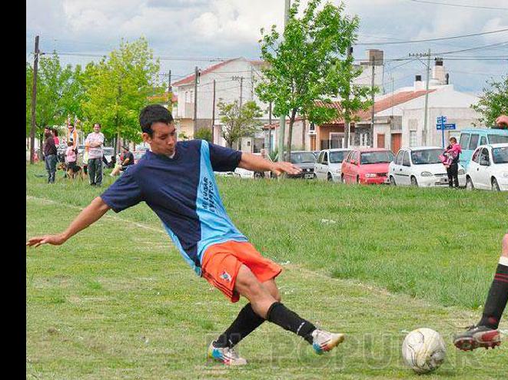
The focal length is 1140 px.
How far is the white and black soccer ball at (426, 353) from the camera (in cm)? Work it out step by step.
Edges: (424, 327), (424, 373)
Actual size ≈ 27.5 cm
Size in the image = 373 - 327 = 46 px
Depth = focal length * actual size / size in the image = 1140 * 27.5 / 46 = 681.5 cm
